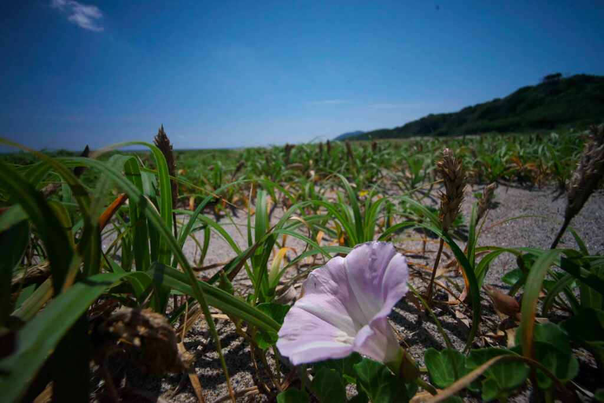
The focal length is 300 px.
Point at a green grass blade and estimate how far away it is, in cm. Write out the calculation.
Position in the image: (534, 298)
Opposite edges: (523, 354), (545, 252)
Apparent size = sqrt((545 - 523)^2 + (354 - 252)^2) = 104 px
Actual size ≈ 5.7 cm
Depth = focal length * actual size / apparent size = 300 * 5.7 / 104 = 16.4 cm
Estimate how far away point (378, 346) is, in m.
0.164
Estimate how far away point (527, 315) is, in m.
0.160
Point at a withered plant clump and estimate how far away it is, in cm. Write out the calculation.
Position in the image: (144, 341)
Opposite edges: (102, 323), (191, 362)
Apparent size = sqrt((191 - 102)^2 + (362 - 323)^2) = 97 px
Actual size ≈ 4.4 cm
Depth = focal length * actual size / apparent size = 300 * 4.4 / 97 = 13.6 cm
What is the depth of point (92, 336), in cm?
15.0
